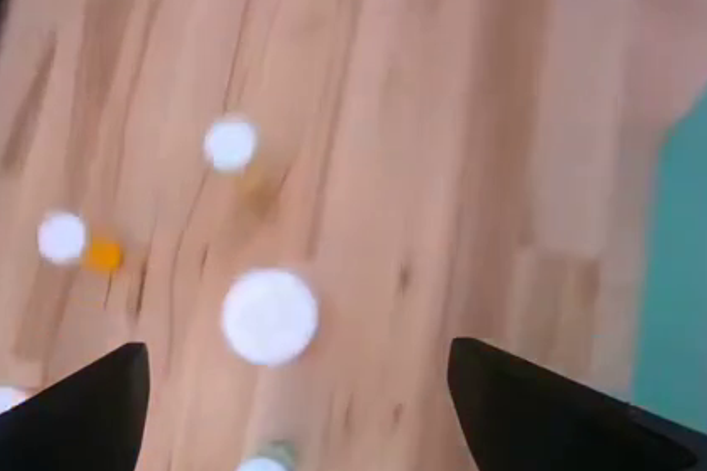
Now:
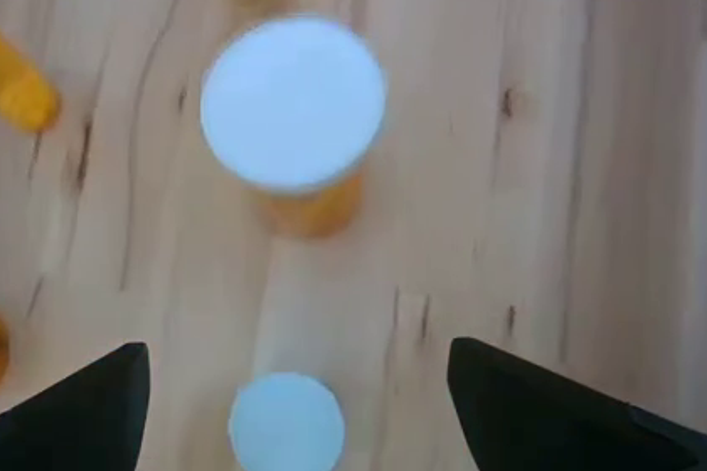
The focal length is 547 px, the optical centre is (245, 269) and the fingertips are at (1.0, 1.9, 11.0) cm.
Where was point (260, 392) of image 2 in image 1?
[248, 455]
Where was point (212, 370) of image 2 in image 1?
[221, 438]
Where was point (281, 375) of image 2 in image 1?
[262, 447]
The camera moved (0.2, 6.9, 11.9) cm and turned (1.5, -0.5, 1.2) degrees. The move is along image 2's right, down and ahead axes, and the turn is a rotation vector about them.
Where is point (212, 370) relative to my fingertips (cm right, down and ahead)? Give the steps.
Same point in image 1: (221, 438)
Lens distortion: small
Without the rotation = (221, 438) rotated by (-1.5, 0.5, -1.2) degrees = (229, 454)
Disparity in y = 454 - 370 = 84 px
Pixels from centre = 454 - 269 = 185 px
Depth = (focal length × move down - pixels from centre × move ahead) / disparity = (547 × 6.9 - 185 × 11.9) / 84 = (3774.3 - 2201.5) / 84 = 1572.8 / 84 = 18.7 cm
Right of the camera = (x - centre x) × depth / focal length = (212 - 245) × 18.7 / 547 = -1.1 cm
Down from the camera = (y - centre y) × depth / focal length = (370 - 269) × 18.7 / 547 = 3.5 cm
Offset = (right, down, depth) - fingertips = (-1.1, 3.5, 18.7) - (1.0, 1.9, 11.0) = (-2.1, 1.6, 7.7) cm
Would closing now pinch that exact spot? no
